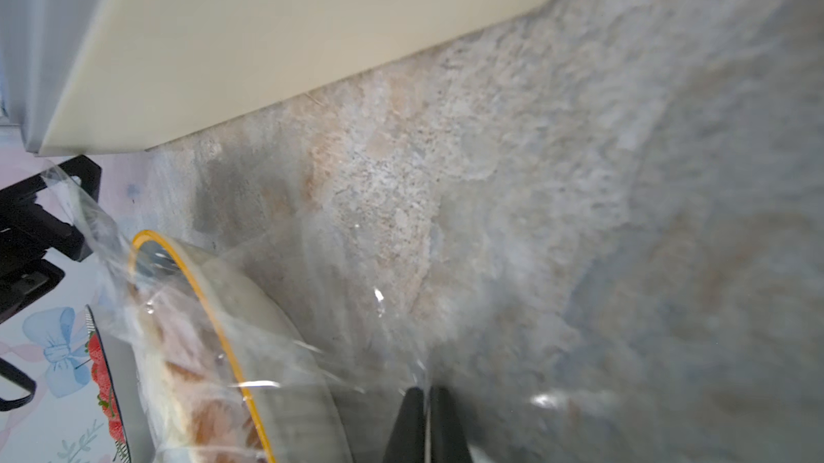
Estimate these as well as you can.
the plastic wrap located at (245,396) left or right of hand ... left
